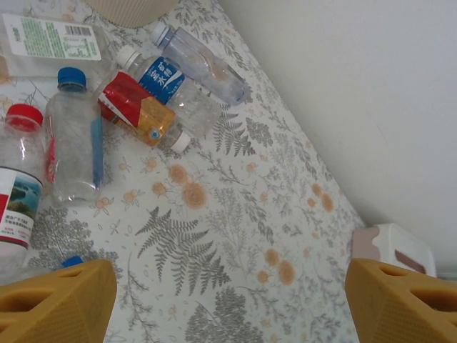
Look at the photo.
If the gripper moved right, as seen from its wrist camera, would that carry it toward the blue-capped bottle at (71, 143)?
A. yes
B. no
B.

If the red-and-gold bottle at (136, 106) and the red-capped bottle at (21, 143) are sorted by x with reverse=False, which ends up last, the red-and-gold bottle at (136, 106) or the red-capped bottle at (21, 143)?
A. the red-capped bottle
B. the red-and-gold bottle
B.

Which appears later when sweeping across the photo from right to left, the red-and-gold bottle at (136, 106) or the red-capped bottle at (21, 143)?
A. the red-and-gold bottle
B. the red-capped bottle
B.

